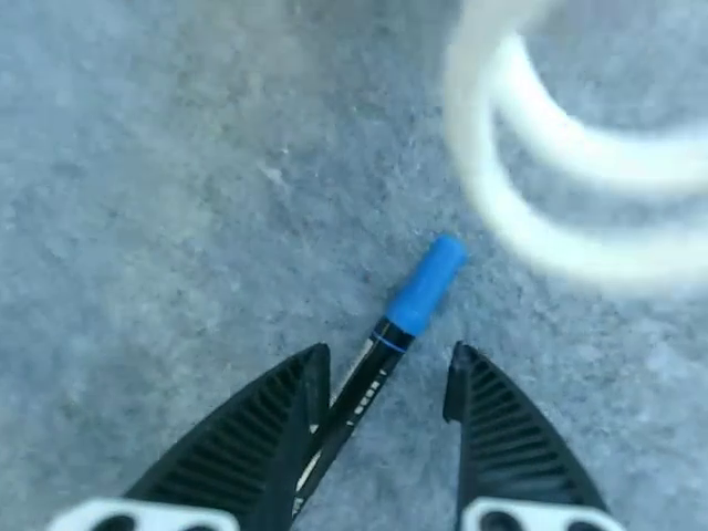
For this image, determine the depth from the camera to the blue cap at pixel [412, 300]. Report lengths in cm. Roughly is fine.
12
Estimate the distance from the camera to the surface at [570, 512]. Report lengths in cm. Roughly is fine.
8
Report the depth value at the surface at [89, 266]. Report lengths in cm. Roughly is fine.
15
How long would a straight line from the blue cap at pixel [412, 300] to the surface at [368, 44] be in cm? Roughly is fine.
7
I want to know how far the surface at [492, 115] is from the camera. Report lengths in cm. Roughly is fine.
13
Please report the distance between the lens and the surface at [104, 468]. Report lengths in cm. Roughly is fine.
15
